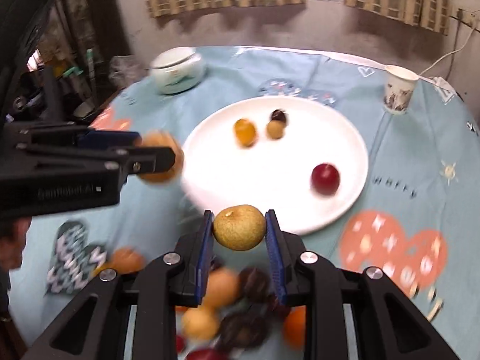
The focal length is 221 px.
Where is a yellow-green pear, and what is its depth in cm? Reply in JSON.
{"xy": [239, 227], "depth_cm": 10.4}
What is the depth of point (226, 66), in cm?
53.5
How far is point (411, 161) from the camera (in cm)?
26.7
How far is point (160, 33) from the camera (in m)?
1.196
